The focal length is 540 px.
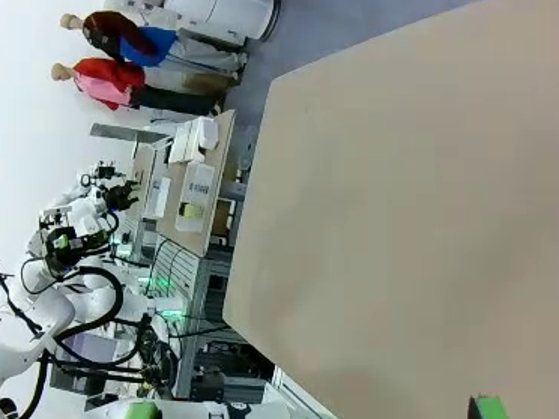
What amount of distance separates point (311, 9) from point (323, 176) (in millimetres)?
3220

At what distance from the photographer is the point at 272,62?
4.378 m

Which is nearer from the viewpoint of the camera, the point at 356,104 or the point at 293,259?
the point at 356,104

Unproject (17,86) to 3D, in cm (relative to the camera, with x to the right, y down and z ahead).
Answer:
(-266.9, -130.3, 505.3)

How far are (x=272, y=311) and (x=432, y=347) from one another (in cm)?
47.5

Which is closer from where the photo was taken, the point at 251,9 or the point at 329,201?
the point at 329,201

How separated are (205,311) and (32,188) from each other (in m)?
3.761

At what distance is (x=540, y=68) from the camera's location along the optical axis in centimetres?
53.4

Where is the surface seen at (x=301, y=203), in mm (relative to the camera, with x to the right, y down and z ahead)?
(41, -12, 1024)

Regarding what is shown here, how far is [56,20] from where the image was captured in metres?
5.146

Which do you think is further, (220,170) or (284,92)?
(220,170)

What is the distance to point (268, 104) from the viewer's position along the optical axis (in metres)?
1.302

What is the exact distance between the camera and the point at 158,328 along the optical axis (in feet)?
7.292

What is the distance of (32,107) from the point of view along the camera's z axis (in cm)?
513.7

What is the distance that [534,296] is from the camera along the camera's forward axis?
0.484 meters

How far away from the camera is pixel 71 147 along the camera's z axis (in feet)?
17.534

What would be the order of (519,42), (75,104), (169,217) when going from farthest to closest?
(75,104) → (169,217) → (519,42)

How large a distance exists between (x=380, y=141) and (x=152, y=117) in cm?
512.1

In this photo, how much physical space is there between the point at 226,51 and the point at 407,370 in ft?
16.119

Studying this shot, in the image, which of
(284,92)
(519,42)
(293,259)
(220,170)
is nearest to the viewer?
(519,42)

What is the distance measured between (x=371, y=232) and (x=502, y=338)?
0.300 meters

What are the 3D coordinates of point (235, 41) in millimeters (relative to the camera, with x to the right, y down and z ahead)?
(-420, -1587, 4963)

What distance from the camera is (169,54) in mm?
5054
